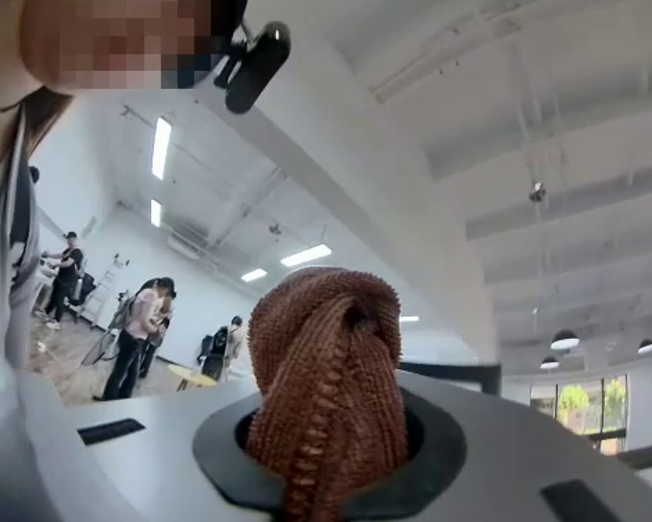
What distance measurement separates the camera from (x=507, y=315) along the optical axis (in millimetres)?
4720

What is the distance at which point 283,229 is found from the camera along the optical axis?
11.667 ft

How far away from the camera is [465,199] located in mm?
2786

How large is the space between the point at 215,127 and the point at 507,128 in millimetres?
3767

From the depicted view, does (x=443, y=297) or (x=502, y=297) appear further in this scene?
(x=502, y=297)

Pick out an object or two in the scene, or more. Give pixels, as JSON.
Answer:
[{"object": "cloth", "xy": [326, 388]}]

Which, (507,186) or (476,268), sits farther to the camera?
(476,268)

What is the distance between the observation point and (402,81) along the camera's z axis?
1.561 metres

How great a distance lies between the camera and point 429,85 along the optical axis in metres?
1.618

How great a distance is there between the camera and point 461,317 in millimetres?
2732

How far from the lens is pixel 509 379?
495.0 cm

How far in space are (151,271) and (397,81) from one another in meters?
7.476

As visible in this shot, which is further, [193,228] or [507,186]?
[193,228]

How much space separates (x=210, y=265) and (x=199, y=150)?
176.56 inches

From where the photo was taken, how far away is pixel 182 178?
3.764 m

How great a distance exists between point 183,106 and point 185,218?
144.21 inches

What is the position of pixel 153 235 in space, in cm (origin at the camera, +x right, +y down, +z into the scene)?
(-549.0, -81.2, 562.5)

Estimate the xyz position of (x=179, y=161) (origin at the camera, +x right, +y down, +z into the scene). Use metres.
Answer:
(-2.780, -1.871, 3.330)
